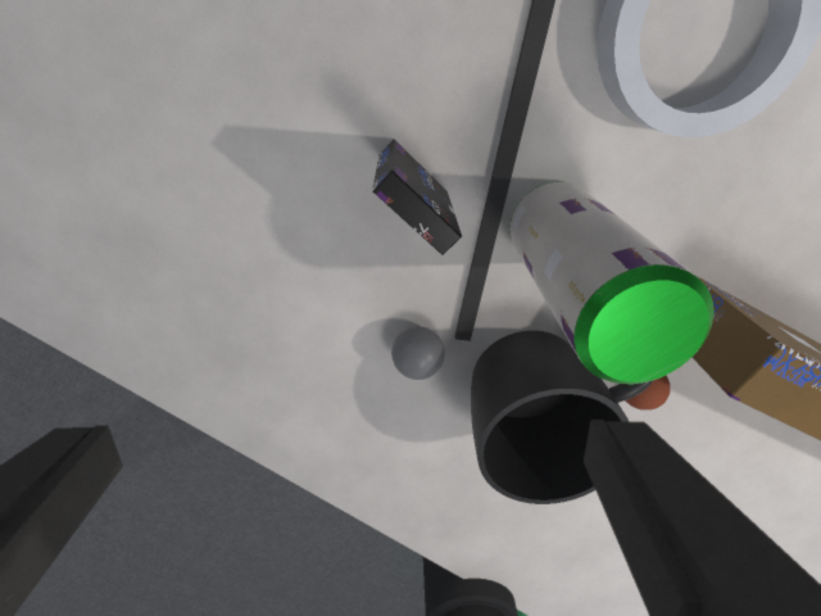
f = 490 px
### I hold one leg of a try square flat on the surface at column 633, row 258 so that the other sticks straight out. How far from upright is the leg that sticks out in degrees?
90

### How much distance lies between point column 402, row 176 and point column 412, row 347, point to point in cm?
12.6

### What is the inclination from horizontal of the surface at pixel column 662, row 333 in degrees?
0

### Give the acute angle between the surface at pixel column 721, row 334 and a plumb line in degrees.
0

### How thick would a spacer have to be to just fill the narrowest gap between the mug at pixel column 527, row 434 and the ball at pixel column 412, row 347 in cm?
2.5

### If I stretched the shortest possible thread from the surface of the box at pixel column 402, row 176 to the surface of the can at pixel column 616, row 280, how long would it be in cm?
4.2

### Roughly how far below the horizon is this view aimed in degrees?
62

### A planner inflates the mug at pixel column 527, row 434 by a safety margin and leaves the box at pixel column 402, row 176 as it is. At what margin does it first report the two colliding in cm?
10.1

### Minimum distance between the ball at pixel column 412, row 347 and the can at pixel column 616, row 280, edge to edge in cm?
7.3

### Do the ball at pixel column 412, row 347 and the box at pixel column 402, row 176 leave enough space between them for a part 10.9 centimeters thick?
No

